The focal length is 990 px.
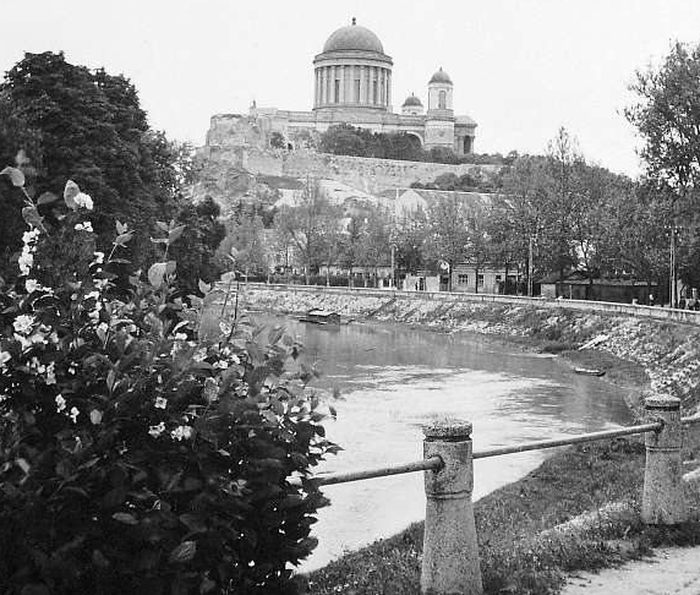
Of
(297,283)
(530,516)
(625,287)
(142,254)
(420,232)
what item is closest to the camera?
(142,254)

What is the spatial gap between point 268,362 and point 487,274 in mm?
25871

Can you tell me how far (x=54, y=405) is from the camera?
123 inches

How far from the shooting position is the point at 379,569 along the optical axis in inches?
260

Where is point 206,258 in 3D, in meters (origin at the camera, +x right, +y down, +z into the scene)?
(-1.05, -0.28, 7.26)

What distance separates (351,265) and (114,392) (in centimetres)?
2445

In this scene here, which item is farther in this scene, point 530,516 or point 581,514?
point 530,516

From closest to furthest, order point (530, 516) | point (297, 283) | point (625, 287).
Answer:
point (625, 287), point (530, 516), point (297, 283)

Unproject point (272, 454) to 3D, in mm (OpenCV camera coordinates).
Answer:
(-262, 530, 3344)

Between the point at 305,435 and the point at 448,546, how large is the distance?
4.08 ft

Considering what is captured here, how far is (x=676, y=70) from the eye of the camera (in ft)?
9.74

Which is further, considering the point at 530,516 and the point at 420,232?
the point at 420,232

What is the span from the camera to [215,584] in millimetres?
3354

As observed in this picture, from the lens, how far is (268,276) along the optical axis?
724 inches

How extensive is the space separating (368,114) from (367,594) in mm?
69724

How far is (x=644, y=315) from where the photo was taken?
5.91m

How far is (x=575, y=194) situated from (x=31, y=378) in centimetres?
346

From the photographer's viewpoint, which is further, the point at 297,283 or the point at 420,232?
the point at 420,232

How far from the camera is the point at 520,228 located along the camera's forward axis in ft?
44.4

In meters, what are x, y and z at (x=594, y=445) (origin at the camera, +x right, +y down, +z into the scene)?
(3.47, 2.09, 14.03)

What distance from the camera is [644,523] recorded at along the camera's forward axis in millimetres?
5483

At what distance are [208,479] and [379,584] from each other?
8.08ft

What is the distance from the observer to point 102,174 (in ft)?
11.2
